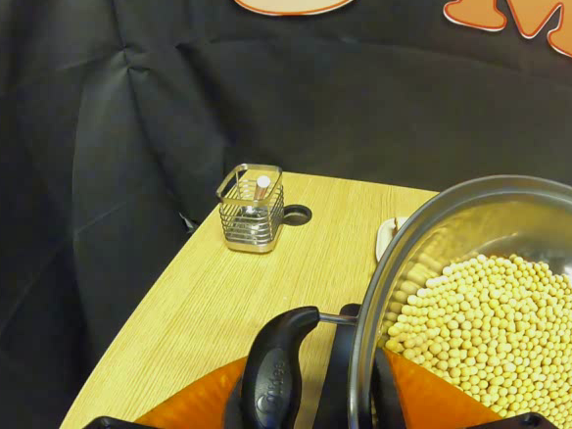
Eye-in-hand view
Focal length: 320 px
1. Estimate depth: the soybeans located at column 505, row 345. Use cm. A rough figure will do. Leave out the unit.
13
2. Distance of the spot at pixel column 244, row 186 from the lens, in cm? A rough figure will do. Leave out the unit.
41
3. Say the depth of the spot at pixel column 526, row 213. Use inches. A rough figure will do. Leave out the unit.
7
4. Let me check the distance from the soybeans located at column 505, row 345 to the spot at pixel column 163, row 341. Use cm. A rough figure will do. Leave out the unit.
32
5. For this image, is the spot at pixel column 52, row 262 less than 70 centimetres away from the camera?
yes
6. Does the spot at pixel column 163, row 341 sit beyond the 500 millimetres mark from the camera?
no
